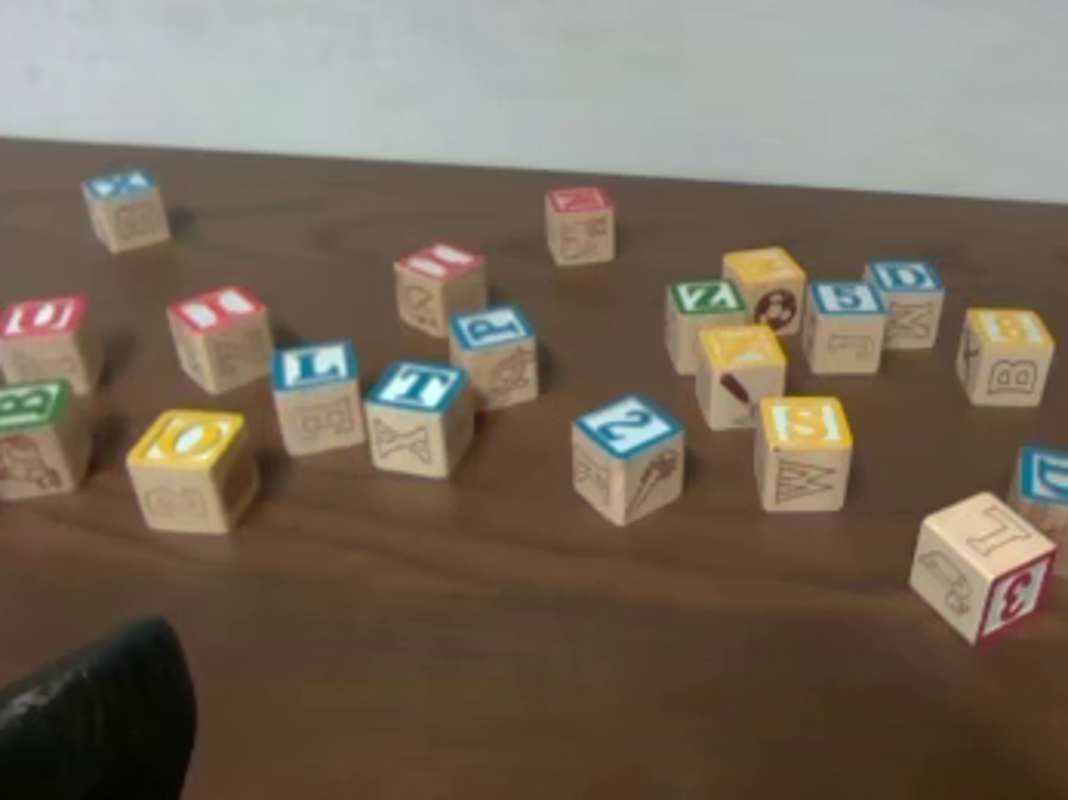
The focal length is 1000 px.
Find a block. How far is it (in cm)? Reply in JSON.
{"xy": [980, 576], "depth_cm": 29.3}
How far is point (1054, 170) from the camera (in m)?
0.59
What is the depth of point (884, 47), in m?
0.56
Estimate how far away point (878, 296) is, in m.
0.43
